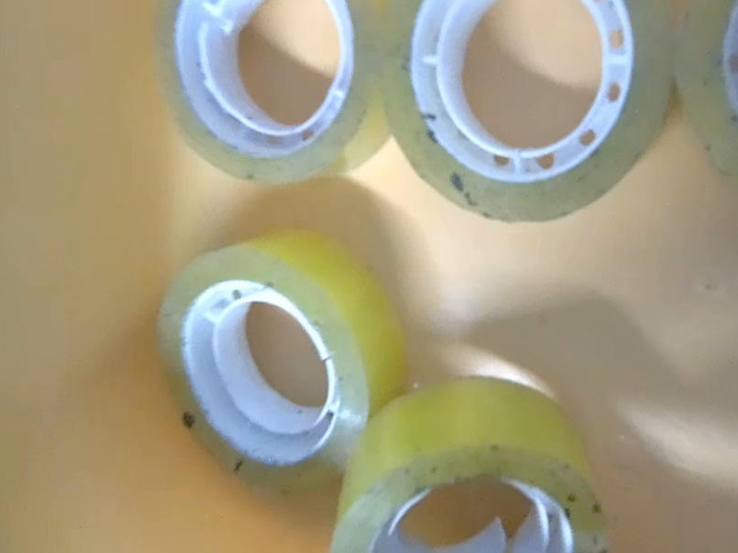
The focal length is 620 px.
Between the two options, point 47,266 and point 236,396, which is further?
point 236,396

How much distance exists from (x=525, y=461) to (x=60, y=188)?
8.3 cm

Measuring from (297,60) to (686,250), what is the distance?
7.7 centimetres

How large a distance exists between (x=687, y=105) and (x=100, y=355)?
10.8 centimetres

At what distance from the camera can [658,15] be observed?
8.2cm

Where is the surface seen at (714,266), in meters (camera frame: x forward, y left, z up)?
(0.098, -0.060, 0.002)

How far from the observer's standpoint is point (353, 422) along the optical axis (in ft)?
0.38

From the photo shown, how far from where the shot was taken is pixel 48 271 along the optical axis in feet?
0.36

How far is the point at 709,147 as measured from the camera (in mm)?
83

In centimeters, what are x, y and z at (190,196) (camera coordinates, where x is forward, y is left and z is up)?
(12.7, 3.3, 1.5)

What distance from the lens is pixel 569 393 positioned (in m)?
0.11

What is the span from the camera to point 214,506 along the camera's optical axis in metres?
0.13

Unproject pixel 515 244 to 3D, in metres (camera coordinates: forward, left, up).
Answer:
(0.113, -0.028, 0.006)

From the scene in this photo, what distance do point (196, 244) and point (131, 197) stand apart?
1.6cm

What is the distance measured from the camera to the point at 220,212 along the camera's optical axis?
0.13m

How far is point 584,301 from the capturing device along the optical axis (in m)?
0.11

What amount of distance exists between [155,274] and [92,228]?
1.6 centimetres

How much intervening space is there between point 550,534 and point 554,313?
37mm

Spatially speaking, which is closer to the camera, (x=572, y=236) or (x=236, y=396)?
(x=572, y=236)

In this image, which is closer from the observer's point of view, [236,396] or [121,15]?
[121,15]

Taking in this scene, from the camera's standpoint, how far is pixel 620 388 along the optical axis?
0.360ft
